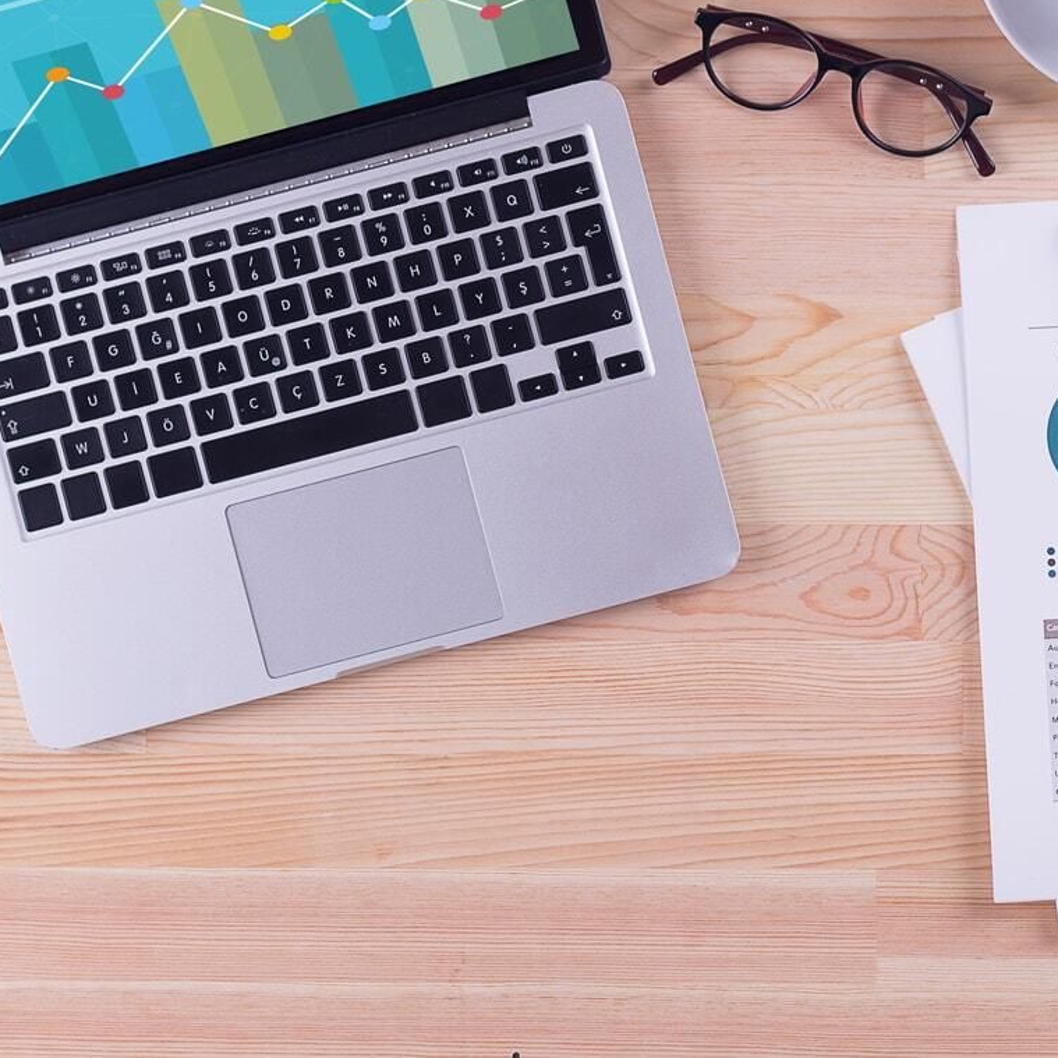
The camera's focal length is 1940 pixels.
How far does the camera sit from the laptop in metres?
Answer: about 0.822 m
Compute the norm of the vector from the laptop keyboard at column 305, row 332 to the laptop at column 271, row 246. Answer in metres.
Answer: about 0.039 m
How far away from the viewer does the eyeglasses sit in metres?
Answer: about 0.855 m
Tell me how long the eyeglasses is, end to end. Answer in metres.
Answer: about 0.136 m
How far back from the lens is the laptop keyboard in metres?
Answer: about 0.822 m
